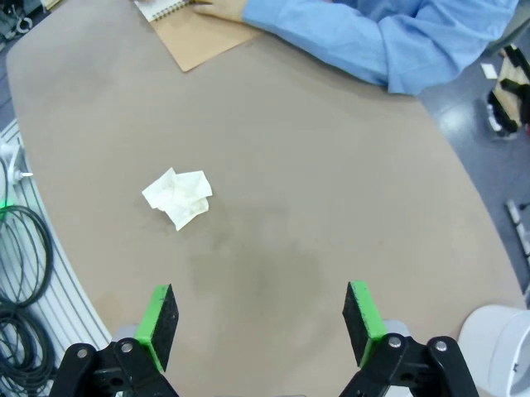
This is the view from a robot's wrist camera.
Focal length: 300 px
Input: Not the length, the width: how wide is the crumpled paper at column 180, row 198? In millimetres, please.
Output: 71 millimetres
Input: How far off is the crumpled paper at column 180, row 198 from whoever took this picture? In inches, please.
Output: 15 inches
